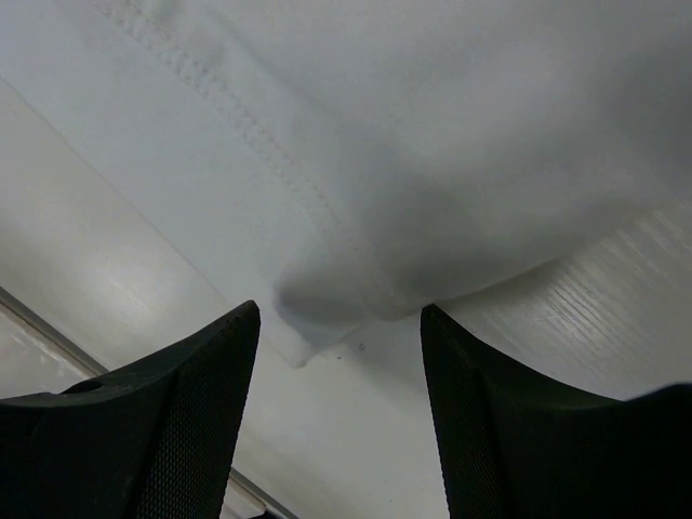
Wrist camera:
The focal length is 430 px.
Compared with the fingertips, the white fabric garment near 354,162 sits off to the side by 5 mm right.
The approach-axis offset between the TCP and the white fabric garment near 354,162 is 21 mm.
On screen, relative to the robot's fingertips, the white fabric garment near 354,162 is higher.
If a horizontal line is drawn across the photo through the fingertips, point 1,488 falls below it.
